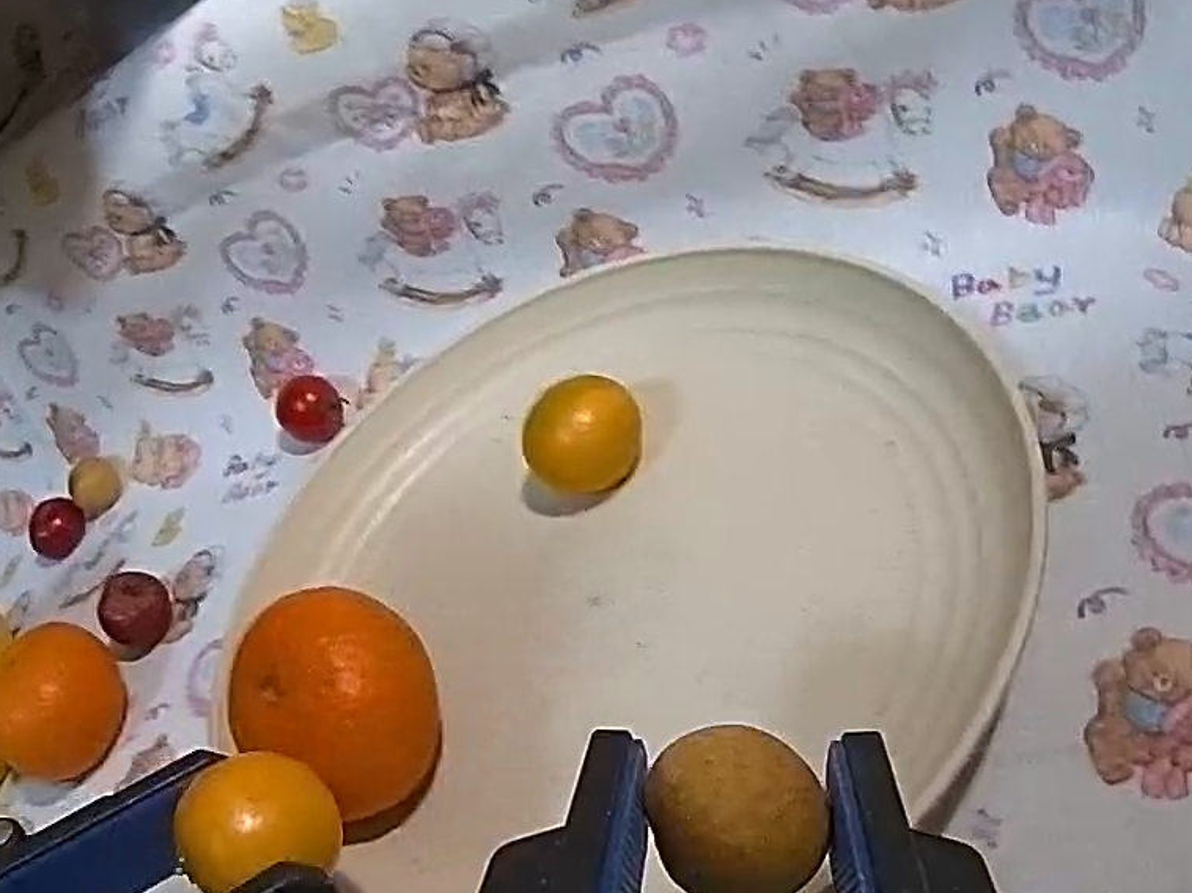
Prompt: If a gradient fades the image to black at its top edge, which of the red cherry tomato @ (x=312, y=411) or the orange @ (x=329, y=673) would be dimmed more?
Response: The red cherry tomato.

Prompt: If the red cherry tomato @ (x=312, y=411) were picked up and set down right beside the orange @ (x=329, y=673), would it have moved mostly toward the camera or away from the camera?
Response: Toward the camera.

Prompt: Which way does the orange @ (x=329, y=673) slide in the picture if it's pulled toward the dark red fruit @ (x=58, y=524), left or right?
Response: Left.

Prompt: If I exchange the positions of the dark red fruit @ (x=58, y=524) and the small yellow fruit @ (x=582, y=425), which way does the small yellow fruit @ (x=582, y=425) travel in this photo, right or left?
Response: Left.

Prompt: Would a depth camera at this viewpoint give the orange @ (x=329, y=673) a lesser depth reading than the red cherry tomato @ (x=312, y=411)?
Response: Yes.

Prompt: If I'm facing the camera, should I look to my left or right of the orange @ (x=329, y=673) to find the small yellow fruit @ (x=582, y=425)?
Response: Left.

